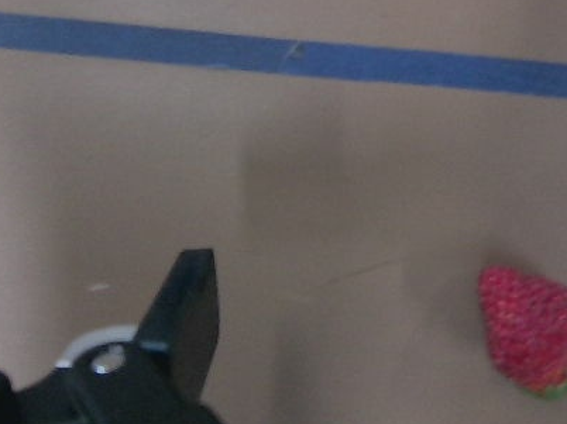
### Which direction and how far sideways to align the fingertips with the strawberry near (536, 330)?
right: 37 millimeters

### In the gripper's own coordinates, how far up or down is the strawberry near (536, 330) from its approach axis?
down: 22 millimeters

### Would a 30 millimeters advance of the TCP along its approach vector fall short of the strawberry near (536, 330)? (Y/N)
N

